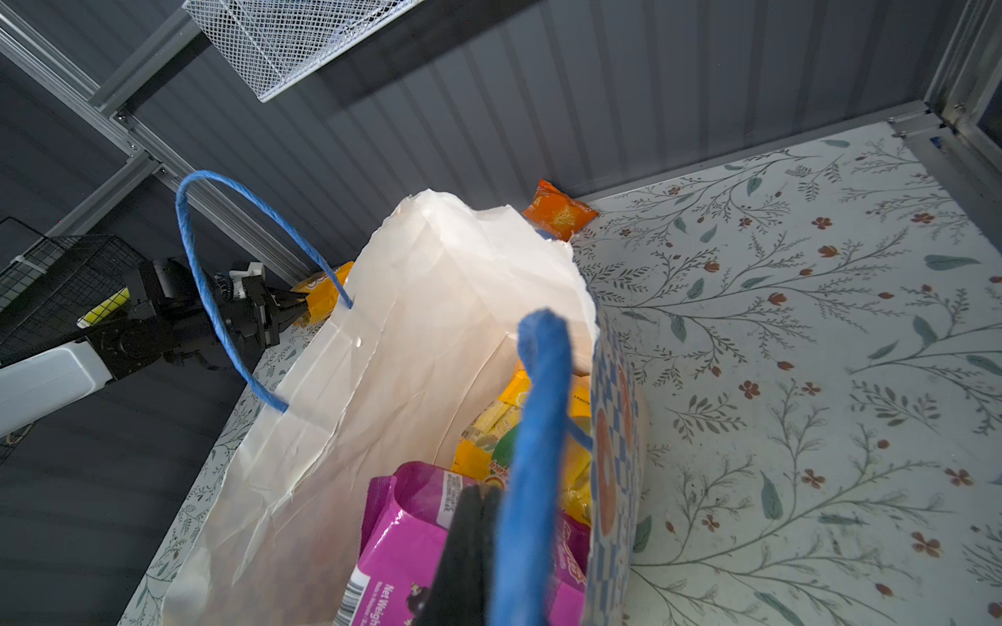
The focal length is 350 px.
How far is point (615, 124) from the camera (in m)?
0.533
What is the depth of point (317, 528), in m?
0.246
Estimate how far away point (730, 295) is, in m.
0.402
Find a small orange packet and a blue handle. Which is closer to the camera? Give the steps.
Small orange packet: pixel (555, 212), depth ≈ 56.6 cm
Blue handle: pixel (526, 518), depth ≈ 8.0 cm
Depths: 8.0 < 56.6
Closer: blue handle
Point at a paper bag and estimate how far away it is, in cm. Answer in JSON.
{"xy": [405, 366], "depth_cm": 30.5}
